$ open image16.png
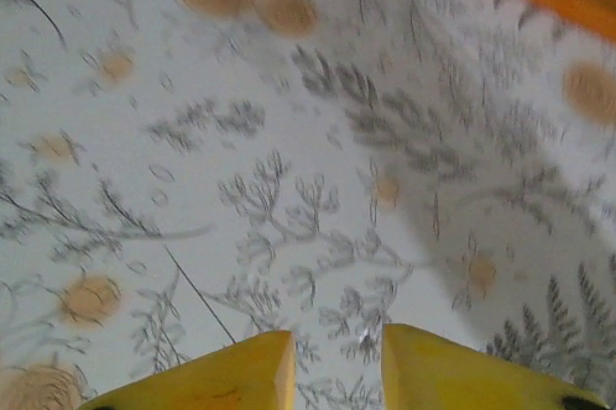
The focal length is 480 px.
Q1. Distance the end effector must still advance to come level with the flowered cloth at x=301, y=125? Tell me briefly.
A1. 148 mm more.

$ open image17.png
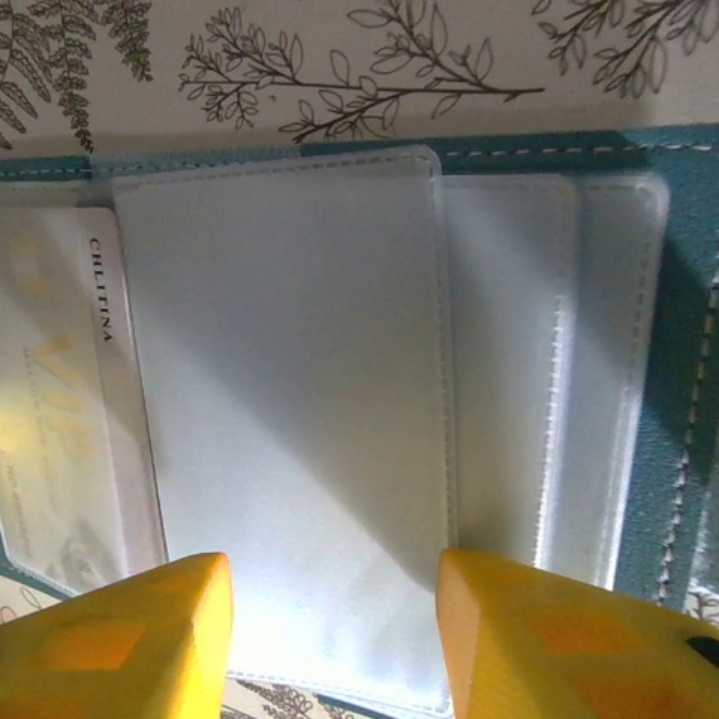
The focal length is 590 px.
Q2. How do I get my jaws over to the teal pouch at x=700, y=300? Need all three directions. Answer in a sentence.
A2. Shift 46 mm to the right, 47 mm up and 0 mm forward.

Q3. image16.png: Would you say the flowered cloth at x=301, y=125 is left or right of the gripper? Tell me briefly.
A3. Hmm, left.

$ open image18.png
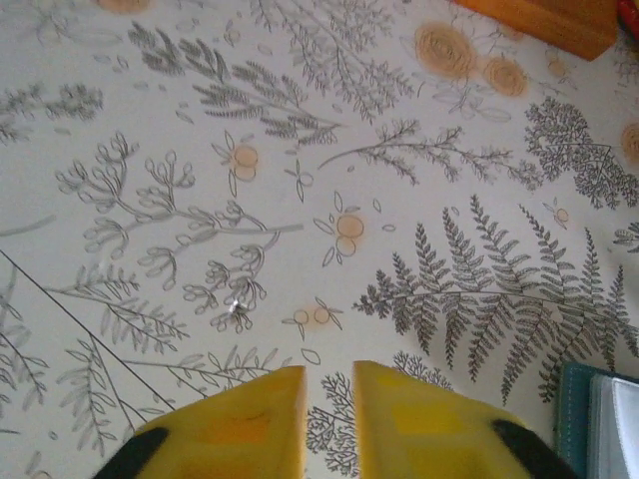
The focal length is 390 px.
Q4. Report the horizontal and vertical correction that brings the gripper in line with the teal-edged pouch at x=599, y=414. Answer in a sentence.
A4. 122 mm to the right and 74 mm down should do it.

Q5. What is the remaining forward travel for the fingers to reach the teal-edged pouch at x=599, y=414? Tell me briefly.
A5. 52 mm from the fingertips.

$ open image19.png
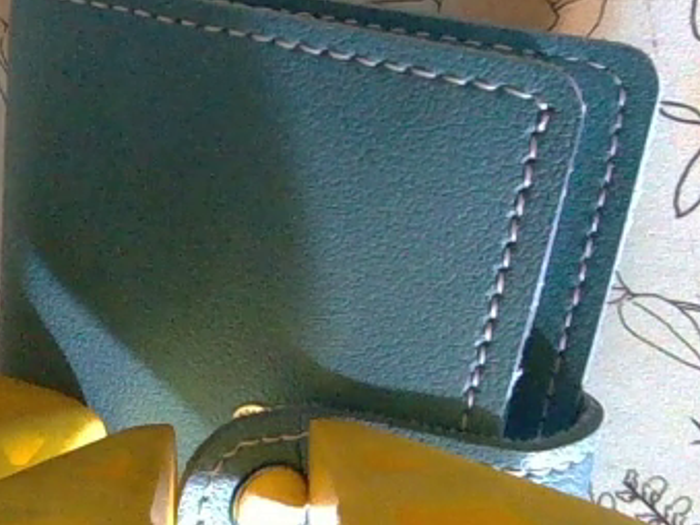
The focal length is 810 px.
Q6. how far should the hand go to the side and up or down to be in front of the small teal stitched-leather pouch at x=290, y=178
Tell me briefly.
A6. About 5 mm to the right and 32 mm up.

